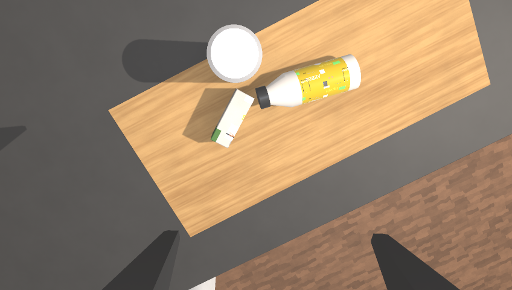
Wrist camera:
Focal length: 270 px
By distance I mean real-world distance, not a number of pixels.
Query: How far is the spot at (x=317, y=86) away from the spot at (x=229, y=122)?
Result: 12.5 centimeters
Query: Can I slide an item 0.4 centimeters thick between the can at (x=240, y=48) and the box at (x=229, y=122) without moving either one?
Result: yep
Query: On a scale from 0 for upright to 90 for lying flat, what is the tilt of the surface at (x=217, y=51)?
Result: 90 degrees
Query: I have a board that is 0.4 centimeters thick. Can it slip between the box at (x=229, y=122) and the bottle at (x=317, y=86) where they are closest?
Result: yep
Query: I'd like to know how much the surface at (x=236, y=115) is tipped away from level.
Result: 0 degrees
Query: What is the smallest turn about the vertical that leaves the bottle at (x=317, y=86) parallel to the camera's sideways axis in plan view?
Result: 15 degrees
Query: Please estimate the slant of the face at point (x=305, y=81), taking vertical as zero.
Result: 75 degrees
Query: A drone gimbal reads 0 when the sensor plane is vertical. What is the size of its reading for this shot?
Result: 76 degrees
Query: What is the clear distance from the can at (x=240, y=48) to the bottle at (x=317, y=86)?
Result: 1.9 centimeters
